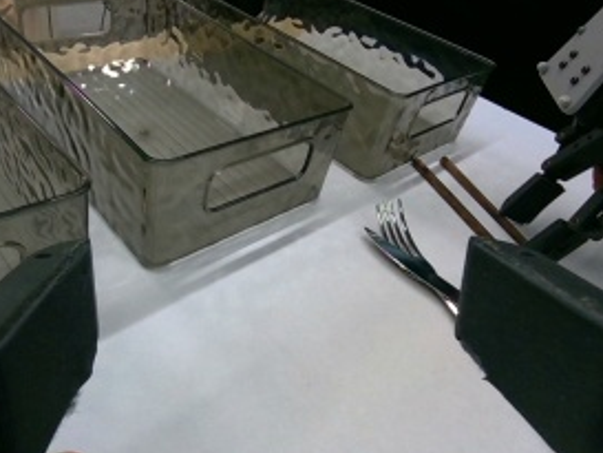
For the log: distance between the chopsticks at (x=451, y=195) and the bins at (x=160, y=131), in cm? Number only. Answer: 24.1
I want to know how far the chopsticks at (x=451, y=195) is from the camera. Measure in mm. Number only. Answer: 406
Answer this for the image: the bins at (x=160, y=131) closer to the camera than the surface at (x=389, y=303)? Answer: no
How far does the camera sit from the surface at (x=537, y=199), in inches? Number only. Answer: 14.8
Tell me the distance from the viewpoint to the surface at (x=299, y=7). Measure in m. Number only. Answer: 0.562
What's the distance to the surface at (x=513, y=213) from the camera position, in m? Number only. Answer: 0.383
